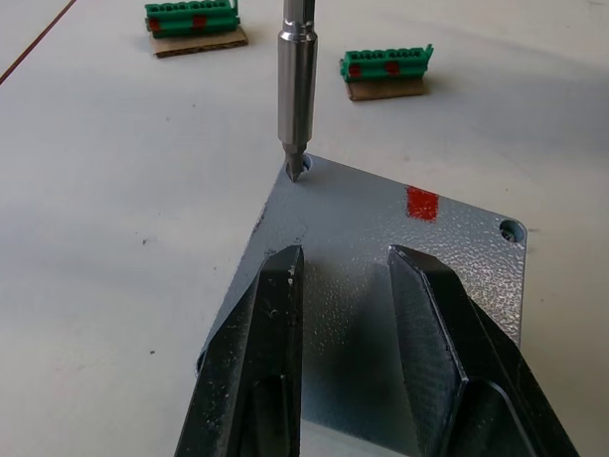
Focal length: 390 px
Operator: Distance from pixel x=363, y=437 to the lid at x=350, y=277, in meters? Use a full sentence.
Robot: As the crow flies, the lid at x=350, y=277 to pixel x=363, y=437 is 0.037 m.
